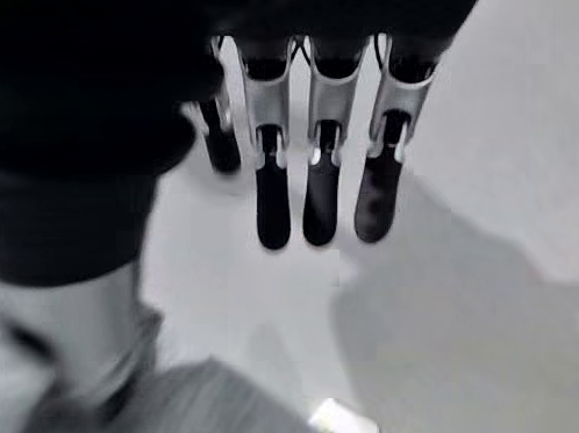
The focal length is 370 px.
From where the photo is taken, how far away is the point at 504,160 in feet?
1.165

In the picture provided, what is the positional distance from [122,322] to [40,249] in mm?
41

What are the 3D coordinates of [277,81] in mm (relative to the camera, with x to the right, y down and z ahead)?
(-4, -48, 131)

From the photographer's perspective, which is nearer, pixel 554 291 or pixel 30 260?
pixel 30 260

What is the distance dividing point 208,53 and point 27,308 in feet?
0.291

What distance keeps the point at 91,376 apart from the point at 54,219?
0.080 meters

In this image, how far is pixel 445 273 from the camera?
1.175 ft

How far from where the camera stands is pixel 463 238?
35.7 cm

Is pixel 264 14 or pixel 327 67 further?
pixel 327 67

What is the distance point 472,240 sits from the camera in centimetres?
35.5

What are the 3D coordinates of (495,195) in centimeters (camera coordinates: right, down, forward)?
(19.7, -2.0, 35.4)

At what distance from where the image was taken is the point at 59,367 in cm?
12.5

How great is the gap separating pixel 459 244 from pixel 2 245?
0.356 meters

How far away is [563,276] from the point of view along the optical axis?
0.337m

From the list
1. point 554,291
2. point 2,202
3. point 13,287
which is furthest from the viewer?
point 554,291

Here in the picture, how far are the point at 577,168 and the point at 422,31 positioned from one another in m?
0.341

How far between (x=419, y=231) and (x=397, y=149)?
247 mm

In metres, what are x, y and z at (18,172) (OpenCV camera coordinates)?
(-0.048, -0.008, 0.065)

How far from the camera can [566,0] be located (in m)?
0.354

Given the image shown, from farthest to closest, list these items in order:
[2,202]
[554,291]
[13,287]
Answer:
[554,291] > [13,287] > [2,202]

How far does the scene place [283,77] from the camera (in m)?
0.131

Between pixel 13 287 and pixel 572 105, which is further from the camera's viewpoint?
pixel 572 105

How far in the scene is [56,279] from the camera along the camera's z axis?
0.100 metres
